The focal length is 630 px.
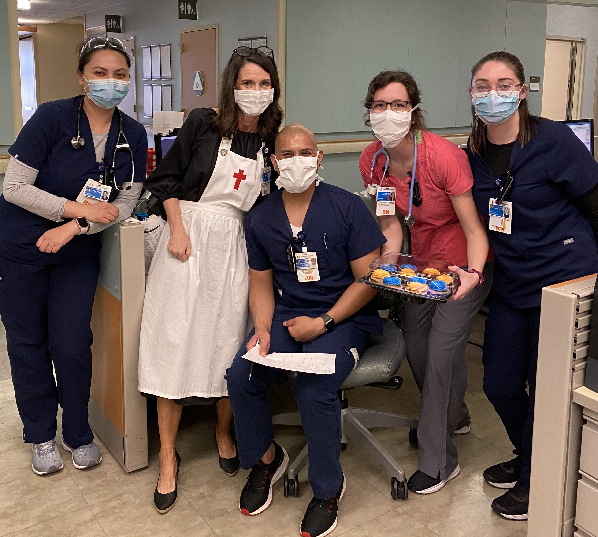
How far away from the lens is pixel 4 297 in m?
2.24

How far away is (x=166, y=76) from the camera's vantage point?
24.2 ft

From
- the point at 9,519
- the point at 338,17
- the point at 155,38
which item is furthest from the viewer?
the point at 155,38

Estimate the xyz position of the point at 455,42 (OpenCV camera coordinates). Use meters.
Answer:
(1.45, -2.10, 5.80)

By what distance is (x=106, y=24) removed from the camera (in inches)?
336

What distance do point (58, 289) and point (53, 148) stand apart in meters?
0.51

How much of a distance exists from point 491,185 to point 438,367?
0.67 metres

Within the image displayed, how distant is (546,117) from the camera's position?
9305 millimetres

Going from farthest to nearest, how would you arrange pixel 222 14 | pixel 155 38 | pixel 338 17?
pixel 155 38, pixel 222 14, pixel 338 17

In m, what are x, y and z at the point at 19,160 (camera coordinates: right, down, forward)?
(-0.94, -0.36, 2.10)

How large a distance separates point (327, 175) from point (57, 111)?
3.32 meters

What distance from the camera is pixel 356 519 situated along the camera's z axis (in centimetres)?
215

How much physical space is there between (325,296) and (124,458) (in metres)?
1.00

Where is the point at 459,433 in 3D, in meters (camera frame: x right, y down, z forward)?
(0.70, 0.72, 2.71)

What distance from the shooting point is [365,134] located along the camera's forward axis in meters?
5.52

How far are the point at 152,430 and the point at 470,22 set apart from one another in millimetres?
4880

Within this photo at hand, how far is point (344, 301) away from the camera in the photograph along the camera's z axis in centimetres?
218

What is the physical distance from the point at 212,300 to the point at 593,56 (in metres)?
8.82

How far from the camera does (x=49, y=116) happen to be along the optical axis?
83.4 inches

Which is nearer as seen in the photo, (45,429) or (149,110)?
(45,429)

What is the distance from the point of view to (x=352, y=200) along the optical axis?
2.21 meters

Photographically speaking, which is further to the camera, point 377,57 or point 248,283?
point 377,57
